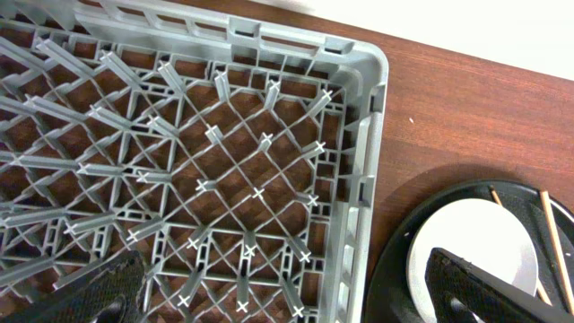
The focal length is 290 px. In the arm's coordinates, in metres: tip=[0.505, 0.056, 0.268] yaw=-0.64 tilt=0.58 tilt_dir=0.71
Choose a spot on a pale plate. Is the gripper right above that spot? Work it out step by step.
Pale plate: at (473, 228)
Spot straight below the gripper: (255, 211)
Gap right in the image ≈ 0.294 m
Gap up in the image ≈ -0.023 m
Image right, in the arm's axes = (cos(yaw), sin(yaw)) = (cos(-0.64), sin(-0.64)) = (0.802, -0.597)
Image up, in the arm's axes = (-sin(yaw), cos(yaw)) = (0.597, 0.802)
Move = gap right × image right + gap up × image up = 0.294 × (0.802, -0.597) + (-0.023) × (0.597, 0.802) = (0.222, -0.194) m
New position = tip + move = (0.505, 0.056) + (0.222, -0.194) = (0.727, -0.138) m
Length of the move = √(0.222² + (-0.194)²) = 0.295 m
Lined up (within 0.02 m)? 0.295 ≥ 0.02, so no
